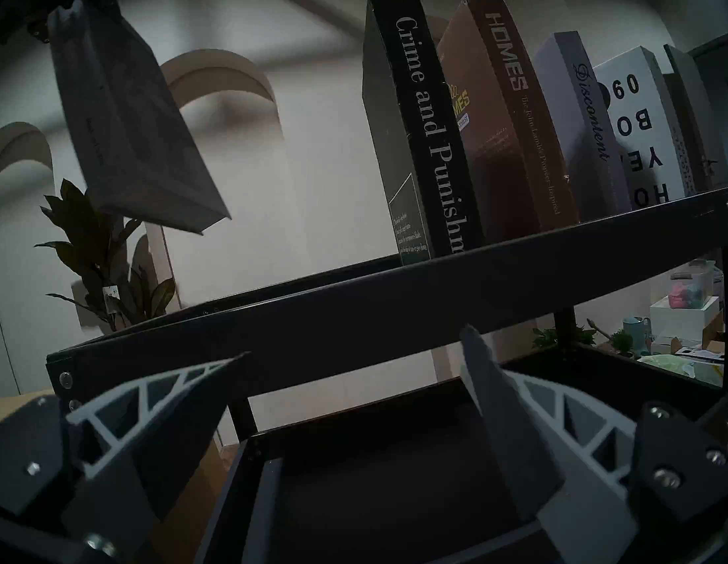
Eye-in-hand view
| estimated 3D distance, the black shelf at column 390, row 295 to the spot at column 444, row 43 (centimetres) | 28 |
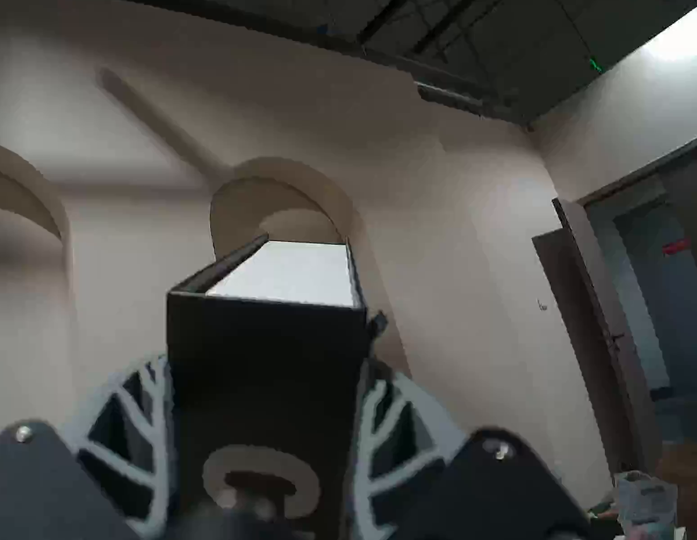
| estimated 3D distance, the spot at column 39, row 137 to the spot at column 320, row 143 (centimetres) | 125 |
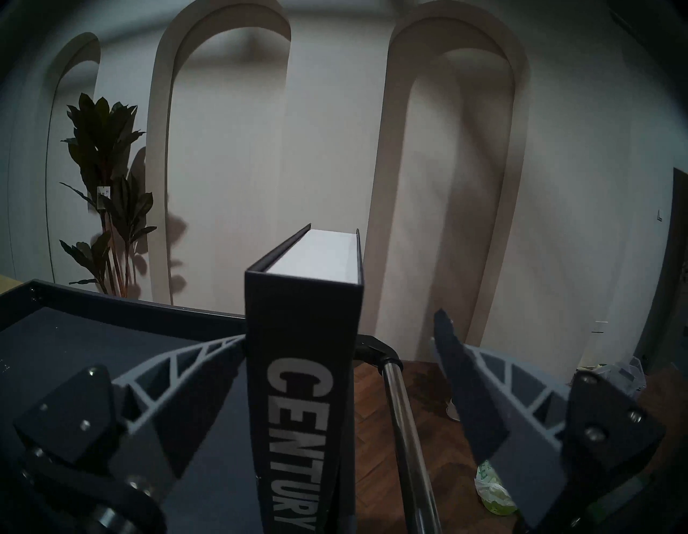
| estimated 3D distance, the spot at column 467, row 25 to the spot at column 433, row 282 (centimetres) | 158 |
